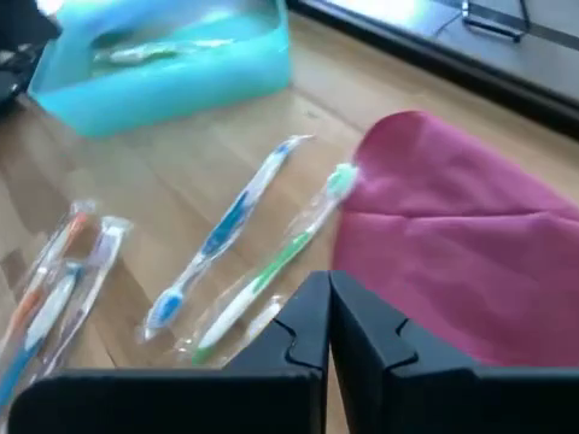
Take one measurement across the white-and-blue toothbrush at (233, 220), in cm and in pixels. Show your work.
Real size: about 21.3 cm
Edges: (141, 339), (300, 135)
Apparent size = sqrt((300 - 141)^2 + (339 - 135)^2) = 259 px
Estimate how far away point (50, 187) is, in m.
0.385
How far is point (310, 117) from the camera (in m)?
0.370
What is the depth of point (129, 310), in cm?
29.5
